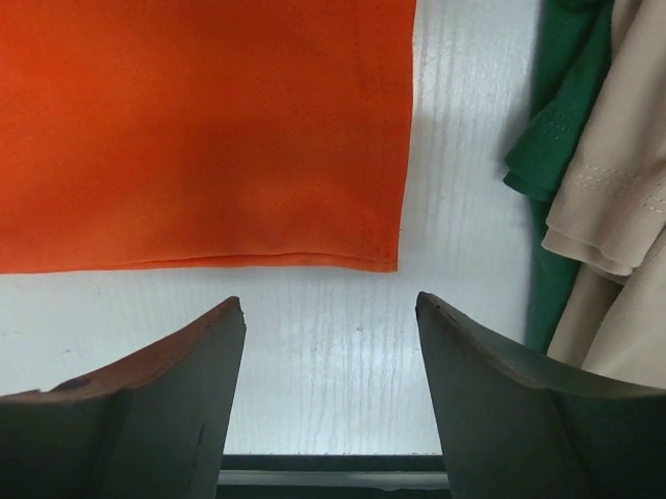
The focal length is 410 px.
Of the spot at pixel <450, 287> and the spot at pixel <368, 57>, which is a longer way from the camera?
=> spot at pixel <450, 287>
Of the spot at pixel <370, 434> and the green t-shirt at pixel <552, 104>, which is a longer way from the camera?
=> spot at pixel <370, 434>
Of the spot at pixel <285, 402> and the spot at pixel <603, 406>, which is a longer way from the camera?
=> spot at pixel <285, 402>
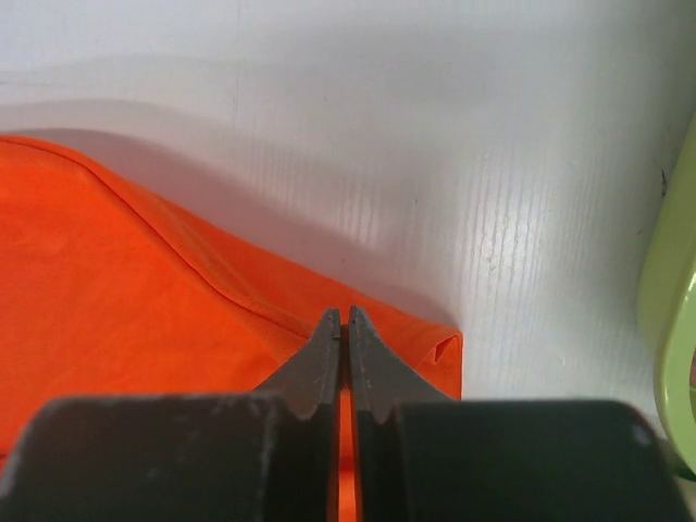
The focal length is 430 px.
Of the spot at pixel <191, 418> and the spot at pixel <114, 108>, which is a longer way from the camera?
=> spot at pixel <114, 108>
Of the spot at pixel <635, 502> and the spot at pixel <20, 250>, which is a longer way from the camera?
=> spot at pixel <20, 250>
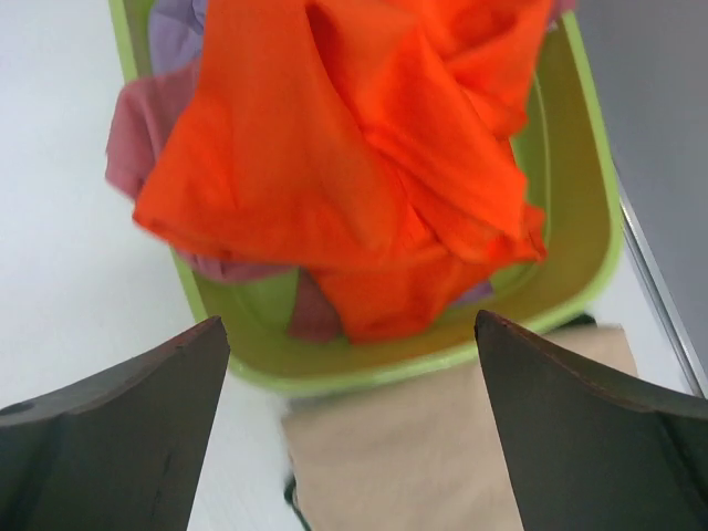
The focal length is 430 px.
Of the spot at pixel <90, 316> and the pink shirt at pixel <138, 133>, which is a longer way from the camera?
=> spot at pixel <90, 316>
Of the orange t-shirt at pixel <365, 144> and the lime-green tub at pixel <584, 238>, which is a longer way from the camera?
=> lime-green tub
